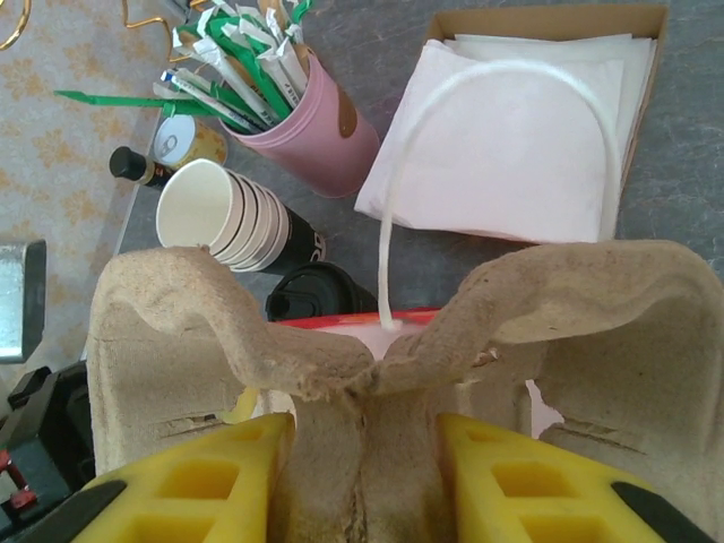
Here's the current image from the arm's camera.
<question>Tell me if the pulp cup carrier located at (566,317) is beyond 20 centimeters from the camera. Yes or no?</question>
<answer>No.</answer>
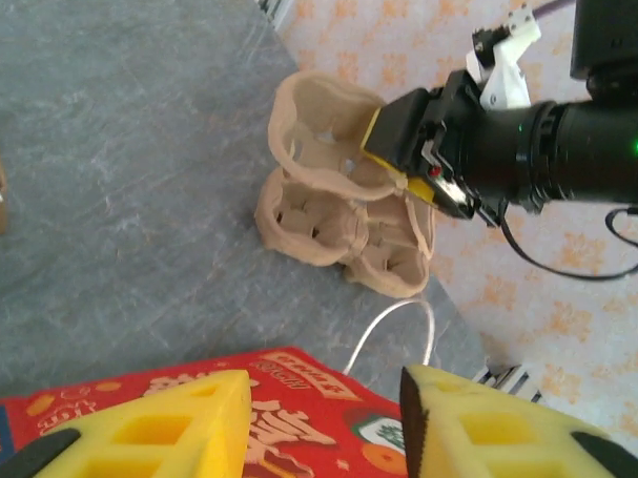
<question>Tell me if the point at (375,278) is beyond 100 centimeters from the camera. Yes or no?</question>
<answer>No.</answer>
